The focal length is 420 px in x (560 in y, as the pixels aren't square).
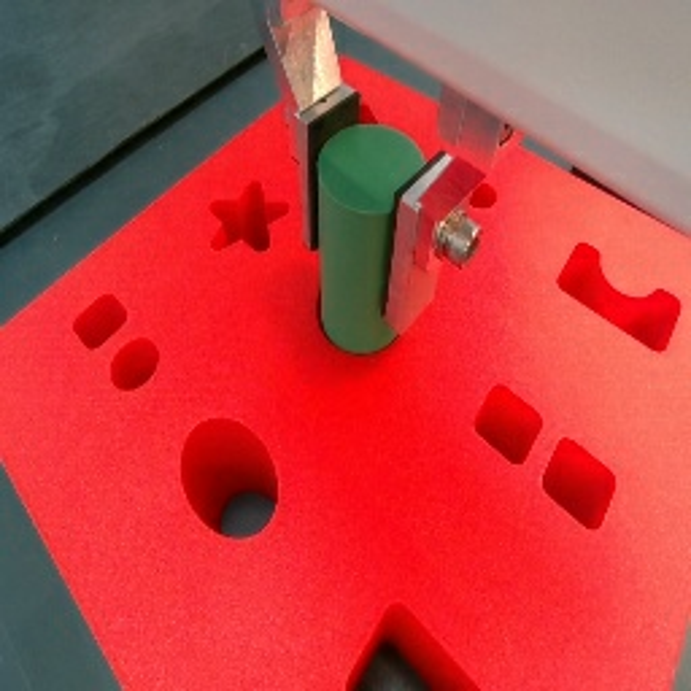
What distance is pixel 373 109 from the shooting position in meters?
0.227

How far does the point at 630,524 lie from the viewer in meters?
0.124

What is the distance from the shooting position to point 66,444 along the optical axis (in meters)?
0.143

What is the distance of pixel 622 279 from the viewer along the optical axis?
16.7 centimetres

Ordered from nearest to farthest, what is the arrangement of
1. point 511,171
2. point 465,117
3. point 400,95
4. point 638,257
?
point 465,117
point 638,257
point 511,171
point 400,95

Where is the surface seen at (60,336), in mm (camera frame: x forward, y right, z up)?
(164, -108, 4)

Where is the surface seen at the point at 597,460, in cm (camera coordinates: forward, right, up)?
(13.3, 8.3, -2.7)

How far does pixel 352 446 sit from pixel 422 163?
0.230ft

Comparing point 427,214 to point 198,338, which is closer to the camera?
point 427,214

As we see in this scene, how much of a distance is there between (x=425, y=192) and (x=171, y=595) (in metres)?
0.110

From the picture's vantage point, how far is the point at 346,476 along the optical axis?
134 mm

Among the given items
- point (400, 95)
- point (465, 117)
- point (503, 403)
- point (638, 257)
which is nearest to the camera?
point (465, 117)

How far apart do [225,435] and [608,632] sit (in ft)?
0.406

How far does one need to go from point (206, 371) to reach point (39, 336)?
7.1 centimetres

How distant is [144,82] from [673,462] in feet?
1.178

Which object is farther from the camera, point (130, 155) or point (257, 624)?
point (130, 155)

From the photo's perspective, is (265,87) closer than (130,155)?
No

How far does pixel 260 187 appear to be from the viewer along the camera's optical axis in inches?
7.97

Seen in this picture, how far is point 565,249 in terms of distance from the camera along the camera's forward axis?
17.5 centimetres

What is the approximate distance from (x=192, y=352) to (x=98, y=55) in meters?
0.241

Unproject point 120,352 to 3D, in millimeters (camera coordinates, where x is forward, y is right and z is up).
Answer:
(160, -83, -1)

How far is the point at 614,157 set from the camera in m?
0.062

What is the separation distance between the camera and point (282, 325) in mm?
162
